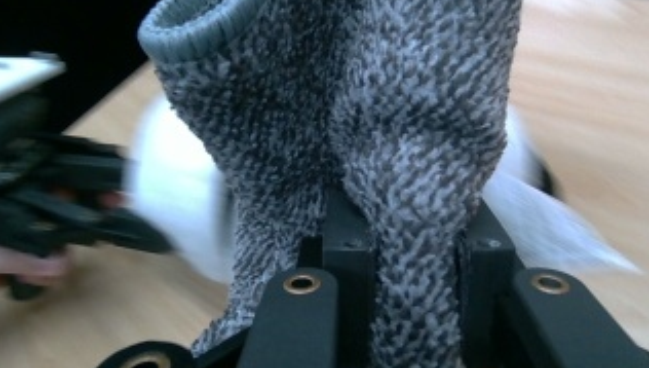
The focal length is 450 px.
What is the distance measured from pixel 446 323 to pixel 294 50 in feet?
0.190

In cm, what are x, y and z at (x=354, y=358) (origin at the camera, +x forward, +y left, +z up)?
(7.8, -0.5, -3.1)

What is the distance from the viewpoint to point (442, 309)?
75 mm

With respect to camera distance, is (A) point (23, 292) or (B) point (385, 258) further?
(A) point (23, 292)

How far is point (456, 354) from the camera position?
0.249 ft

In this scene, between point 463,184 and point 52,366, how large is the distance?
34.3cm

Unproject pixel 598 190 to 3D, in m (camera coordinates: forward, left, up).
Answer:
(0.243, -0.158, -0.003)

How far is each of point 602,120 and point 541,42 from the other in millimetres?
96

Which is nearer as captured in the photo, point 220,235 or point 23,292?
point 220,235

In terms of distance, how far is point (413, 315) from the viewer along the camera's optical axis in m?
0.075

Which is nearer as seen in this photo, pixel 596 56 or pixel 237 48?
pixel 237 48

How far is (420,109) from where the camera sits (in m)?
0.078

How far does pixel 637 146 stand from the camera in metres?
0.250

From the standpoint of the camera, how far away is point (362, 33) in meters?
0.084

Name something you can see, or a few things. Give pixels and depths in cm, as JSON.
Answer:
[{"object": "sock", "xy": [391, 95], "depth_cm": 7.9}]

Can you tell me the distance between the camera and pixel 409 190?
78mm

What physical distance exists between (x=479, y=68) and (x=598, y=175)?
0.218m

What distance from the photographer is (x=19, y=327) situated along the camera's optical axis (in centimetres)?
35.7
